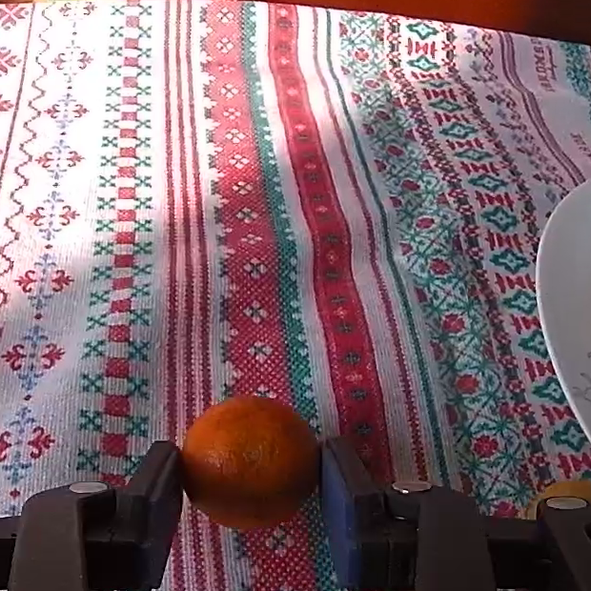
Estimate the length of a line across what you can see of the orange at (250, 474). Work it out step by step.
True size ≈ 2.8 cm
Endpoints: (246, 397), (254, 527)
Size in pixels = √((254 − 246)² + (527 − 397)²) = 130 px
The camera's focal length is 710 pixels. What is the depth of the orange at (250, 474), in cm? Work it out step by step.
Distance = focal length × true size / size in pixels = 710 × 2.8 / 130 = 15.3 cm
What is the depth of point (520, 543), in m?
0.089
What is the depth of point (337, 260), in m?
0.236
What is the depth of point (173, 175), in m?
0.256
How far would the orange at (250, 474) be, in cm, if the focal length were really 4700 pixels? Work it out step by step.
Distance = focal length × true size / size in pixels = 4700 × 2.8 / 130 = 101.2 cm
